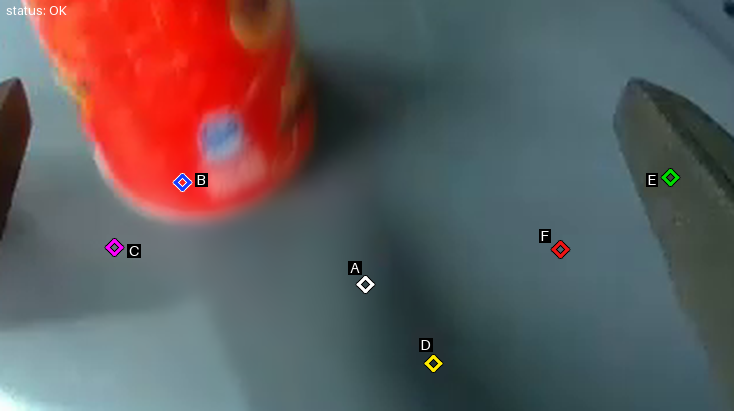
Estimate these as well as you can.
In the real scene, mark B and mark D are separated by 7.8 cm, point to point.
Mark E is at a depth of 11.4 cm.
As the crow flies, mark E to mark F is 10.1 cm.
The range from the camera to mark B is 19.1 cm.
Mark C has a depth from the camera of 21.4 cm.
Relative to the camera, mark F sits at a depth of 21.3 cm.
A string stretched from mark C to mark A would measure 7.3 cm.
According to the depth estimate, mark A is 21.0 cm from the camera.
